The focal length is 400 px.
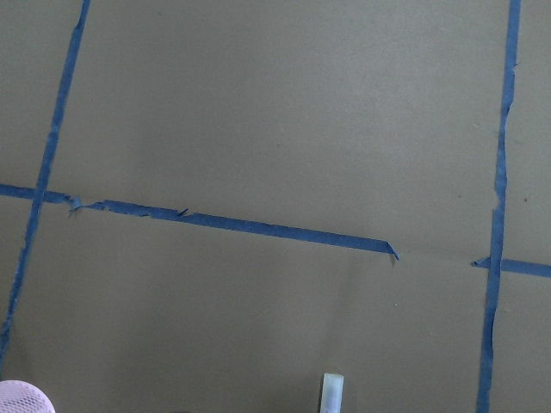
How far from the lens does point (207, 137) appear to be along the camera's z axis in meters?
0.354

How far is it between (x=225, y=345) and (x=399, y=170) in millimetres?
208

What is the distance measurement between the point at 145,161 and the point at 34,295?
0.147 meters

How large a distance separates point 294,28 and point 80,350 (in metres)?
0.338

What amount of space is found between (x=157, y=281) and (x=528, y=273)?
31.0 centimetres

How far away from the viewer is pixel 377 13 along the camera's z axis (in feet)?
1.203

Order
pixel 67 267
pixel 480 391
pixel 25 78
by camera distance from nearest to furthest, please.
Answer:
1. pixel 480 391
2. pixel 67 267
3. pixel 25 78

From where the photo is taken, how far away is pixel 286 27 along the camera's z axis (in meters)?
0.368

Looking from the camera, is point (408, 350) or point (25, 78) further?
point (25, 78)

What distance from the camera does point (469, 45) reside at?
35.9 cm

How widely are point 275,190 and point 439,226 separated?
0.143m

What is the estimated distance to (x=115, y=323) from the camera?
13.12 inches

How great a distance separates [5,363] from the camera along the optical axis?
33.1cm

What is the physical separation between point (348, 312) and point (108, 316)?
20.1 cm

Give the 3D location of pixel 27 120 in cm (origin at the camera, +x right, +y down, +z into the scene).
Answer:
(-22.7, -7.7, 36.2)

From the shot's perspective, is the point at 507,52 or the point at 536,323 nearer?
the point at 536,323

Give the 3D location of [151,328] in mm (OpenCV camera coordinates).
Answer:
(-104, 103, 332)

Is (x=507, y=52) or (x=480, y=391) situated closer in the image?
(x=480, y=391)

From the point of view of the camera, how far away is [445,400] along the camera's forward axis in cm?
31.6

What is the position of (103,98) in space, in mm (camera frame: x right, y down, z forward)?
(-158, -97, 363)

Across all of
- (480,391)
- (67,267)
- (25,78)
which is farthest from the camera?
(25,78)

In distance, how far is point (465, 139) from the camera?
34.7cm

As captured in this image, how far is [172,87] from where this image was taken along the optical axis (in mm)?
362
